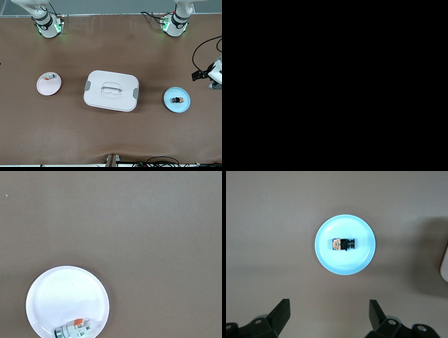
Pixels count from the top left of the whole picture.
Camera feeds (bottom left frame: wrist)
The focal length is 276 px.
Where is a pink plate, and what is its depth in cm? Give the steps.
Location: (64, 289)
Edge pixels: (25, 306), (109, 306)
Apparent span = 109 - 25 = 84 px
Actual span: about 18.6 cm
Distance from the camera = focal length * actual span / apparent span = 276 * 18.6 / 84 = 61.1 cm
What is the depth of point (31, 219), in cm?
60.4
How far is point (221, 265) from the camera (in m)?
0.603
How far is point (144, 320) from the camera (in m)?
0.627
